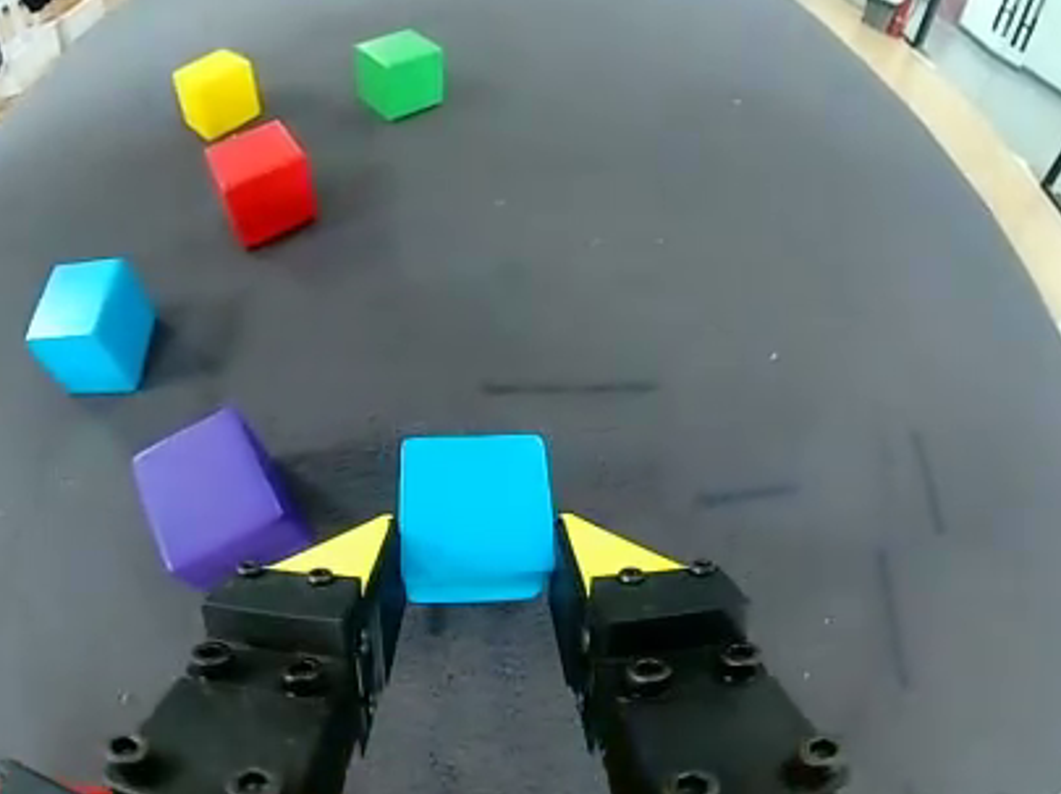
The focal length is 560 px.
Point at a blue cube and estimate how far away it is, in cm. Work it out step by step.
Position in the image: (475, 517)
Endpoints: (399, 522), (554, 516)
Apparent span = sqrt((554 - 399)^2 + (522 - 516)^2) = 155 px
Physical span ≈ 3.0 cm
Distance from the camera = focal length * physical span / apparent span = 560 * 3.0 / 155 = 10.8 cm
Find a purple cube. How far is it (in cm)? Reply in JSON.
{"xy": [221, 493], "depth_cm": 10.3}
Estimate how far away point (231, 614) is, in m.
0.064
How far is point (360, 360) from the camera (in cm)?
16.1
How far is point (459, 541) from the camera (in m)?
0.098
